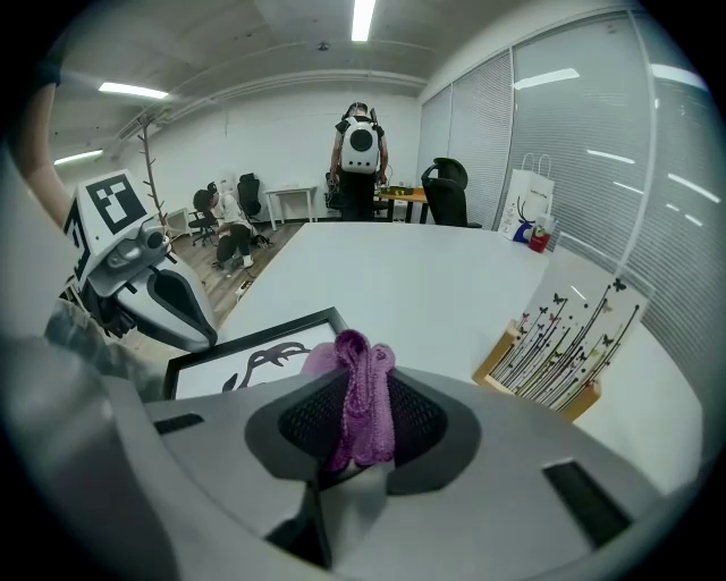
Question: From where this photo was taken, how far away is point (281, 174) (inches)? Answer in JSON.
Answer: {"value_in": 107.6}

Question: i need the depth for point (285, 179)
Give it in inches. Answer in JSON.
Answer: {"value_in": 110.1}

Question: camera to point (491, 258) distance pls
Give it in inches. Answer in JSON.
Answer: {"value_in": 15.0}

Question: From the camera, how far is point (449, 266) (inches)? Answer in JSON.
Answer: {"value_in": 13.0}

Question: How far away from the viewer does point (508, 222) sit (inches)? Answer in JSON.
Answer: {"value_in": 21.7}

